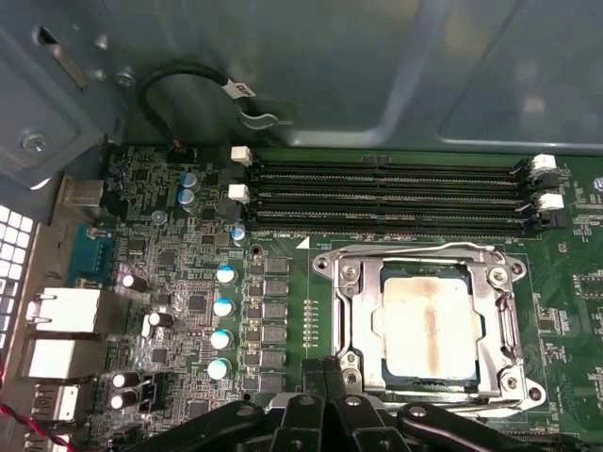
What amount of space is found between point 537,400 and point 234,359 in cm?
13.4

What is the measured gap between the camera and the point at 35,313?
0.14 metres

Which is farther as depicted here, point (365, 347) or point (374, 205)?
point (374, 205)

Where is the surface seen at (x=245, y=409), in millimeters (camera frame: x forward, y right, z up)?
(103, -15, -50)

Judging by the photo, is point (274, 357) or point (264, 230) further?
point (264, 230)

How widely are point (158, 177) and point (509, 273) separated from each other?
17.8cm

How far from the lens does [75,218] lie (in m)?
0.17

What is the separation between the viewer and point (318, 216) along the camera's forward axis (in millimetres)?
185

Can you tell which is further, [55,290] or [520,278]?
[520,278]

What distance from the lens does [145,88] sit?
0.15 m

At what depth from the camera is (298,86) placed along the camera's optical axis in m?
0.16

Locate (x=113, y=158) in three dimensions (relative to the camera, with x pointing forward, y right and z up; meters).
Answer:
(0.195, -0.098, 0.037)

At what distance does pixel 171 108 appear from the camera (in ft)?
0.55

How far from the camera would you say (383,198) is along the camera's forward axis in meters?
0.19

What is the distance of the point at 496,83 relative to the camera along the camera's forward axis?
0.15 m

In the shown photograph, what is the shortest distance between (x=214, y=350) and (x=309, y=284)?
0.05m

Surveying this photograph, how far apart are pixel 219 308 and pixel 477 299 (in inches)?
4.56

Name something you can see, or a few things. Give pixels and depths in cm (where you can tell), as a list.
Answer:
- cpu cover (354, 310): 16.8 cm
- thin wire locking lever (415, 249)
